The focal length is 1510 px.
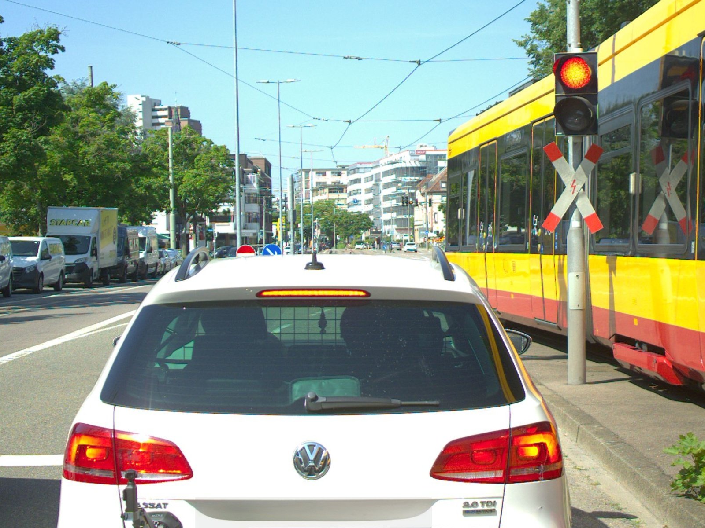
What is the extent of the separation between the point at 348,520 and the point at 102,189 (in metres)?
70.8

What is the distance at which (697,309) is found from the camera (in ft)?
36.3

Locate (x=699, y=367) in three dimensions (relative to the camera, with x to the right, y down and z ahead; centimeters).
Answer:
(257, 76, 1118)

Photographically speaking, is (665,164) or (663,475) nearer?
(663,475)

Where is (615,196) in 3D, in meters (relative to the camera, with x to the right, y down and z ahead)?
(2.46, -0.63, 14.11)

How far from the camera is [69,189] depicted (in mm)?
74056

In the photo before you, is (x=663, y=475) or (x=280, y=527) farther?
(x=663, y=475)

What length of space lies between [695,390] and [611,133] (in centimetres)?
240

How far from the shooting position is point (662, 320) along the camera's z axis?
12.4 meters

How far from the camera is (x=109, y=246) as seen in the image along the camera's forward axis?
192 feet

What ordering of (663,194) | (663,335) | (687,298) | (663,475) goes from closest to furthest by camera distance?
(663,475) < (687,298) < (663,335) < (663,194)

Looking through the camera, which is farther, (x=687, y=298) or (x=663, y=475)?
(x=687, y=298)

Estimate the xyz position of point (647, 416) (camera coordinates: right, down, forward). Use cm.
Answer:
(221, 114, 1135)

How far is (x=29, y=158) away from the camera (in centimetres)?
5386

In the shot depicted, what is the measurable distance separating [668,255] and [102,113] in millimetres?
60741

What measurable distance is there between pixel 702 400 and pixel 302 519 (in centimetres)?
873

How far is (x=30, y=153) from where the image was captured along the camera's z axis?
53835 mm

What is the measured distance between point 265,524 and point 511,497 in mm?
771

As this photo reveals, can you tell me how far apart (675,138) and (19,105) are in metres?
45.2

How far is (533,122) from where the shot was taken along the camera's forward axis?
19.2 metres

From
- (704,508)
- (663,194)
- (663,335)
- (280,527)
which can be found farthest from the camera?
(663,194)

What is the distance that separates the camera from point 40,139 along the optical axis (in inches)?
2147

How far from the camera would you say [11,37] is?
56.0m
